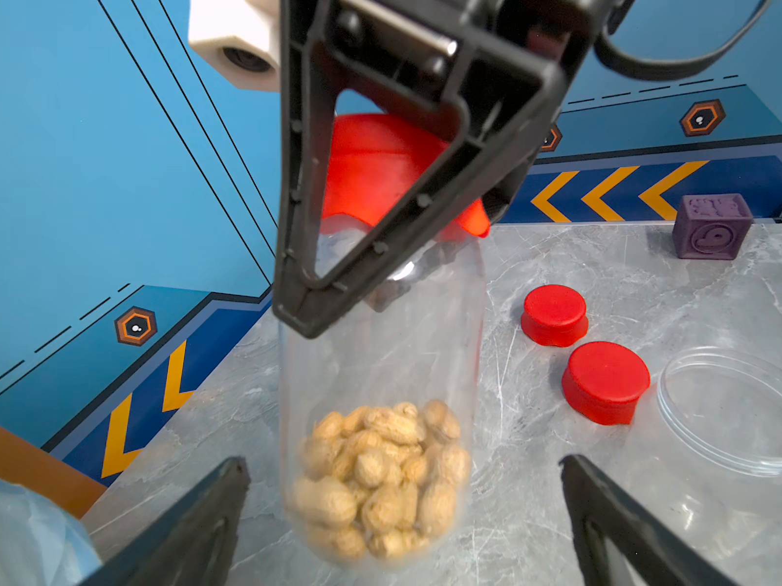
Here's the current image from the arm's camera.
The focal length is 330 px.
How far should the hand move laterally to line up with the empty jar at x=740, y=410? No need to be exact. -> Approximately 17 centimeters right.
How much further along its pointing direction must the tool tip go to reach the level of the empty jar at x=740, y=410? No need to be exact. -> 6 centimeters in the pointing direction.
